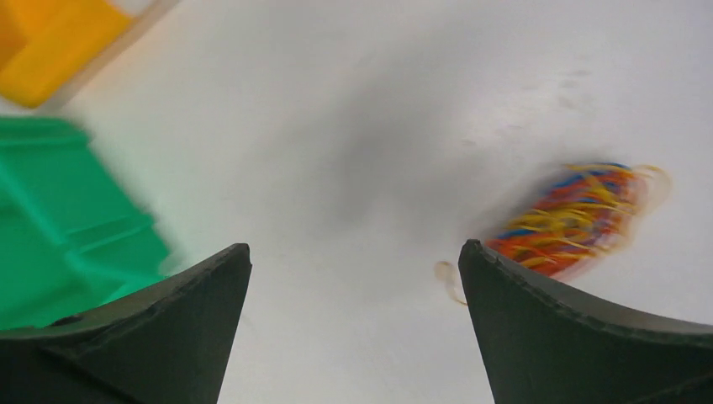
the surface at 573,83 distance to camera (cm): 23
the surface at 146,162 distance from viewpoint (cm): 30
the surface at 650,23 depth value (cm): 22
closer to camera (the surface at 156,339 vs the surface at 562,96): surface at 156,339
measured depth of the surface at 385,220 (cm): 27
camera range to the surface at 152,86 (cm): 29
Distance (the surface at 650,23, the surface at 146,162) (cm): 37
